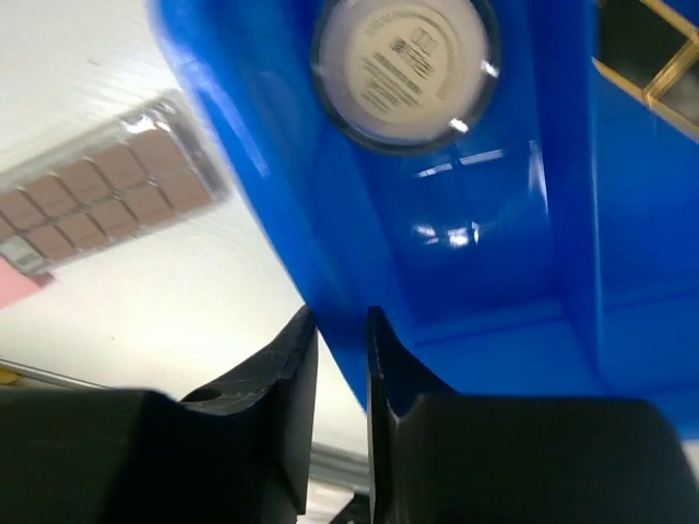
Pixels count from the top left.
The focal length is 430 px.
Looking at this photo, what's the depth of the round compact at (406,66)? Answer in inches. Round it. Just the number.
5
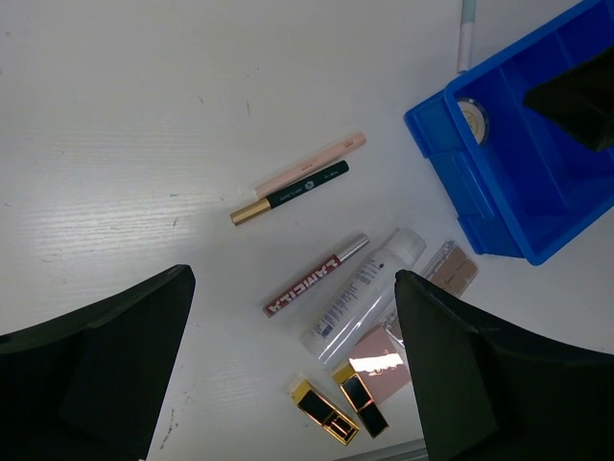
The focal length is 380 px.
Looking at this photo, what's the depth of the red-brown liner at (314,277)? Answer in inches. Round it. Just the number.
15
